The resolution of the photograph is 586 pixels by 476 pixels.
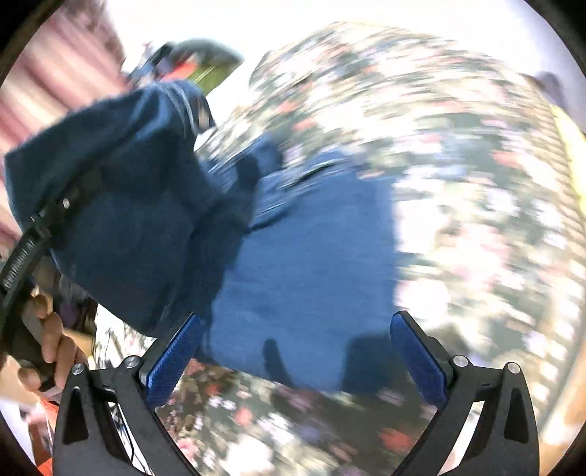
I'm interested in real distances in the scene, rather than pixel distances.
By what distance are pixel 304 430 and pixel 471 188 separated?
0.873ft

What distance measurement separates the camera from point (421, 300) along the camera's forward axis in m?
0.16

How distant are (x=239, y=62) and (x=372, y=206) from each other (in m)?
1.66

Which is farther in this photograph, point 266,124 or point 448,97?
point 266,124

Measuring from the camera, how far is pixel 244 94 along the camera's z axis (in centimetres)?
45.5

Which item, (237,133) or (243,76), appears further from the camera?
(243,76)

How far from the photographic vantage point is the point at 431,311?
154mm

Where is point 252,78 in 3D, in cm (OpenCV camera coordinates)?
(-11.5, -46.1, 48.2)

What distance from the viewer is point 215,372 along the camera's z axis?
0.763ft

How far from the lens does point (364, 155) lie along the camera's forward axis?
9.01 inches

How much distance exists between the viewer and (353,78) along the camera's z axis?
36.5cm

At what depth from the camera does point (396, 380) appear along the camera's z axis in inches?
5.39

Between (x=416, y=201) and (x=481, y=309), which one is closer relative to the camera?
(x=481, y=309)

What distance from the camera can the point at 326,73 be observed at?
0.37 metres

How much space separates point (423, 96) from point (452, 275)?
211mm

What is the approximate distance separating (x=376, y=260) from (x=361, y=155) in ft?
0.41

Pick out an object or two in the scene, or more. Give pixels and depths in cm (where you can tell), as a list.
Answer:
- denim garment [304, 264]
- floral bed [458, 183]: 16.5 cm

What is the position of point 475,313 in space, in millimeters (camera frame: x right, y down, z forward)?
(145, 54, 131)
